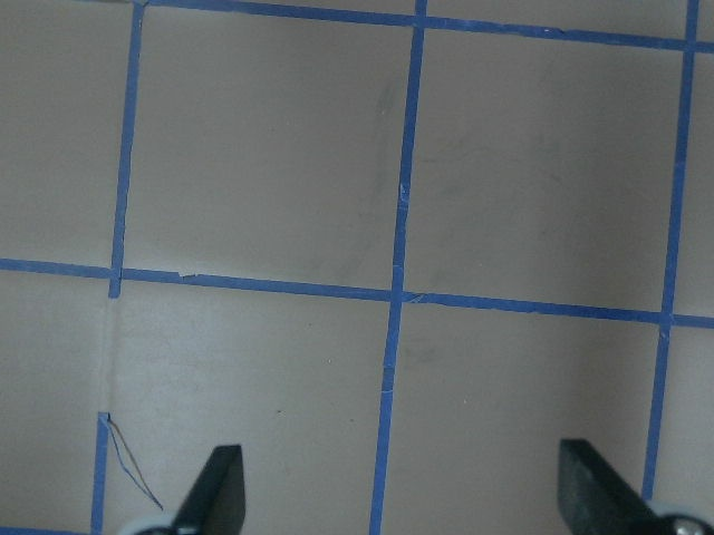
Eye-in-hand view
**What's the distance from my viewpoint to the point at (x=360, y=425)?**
45.6 cm.

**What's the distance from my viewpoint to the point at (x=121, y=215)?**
45.1 cm.

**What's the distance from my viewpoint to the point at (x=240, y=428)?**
45.6 cm.

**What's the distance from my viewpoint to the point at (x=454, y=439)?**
45.7 cm.

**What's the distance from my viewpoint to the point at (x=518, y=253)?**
45.2 cm.

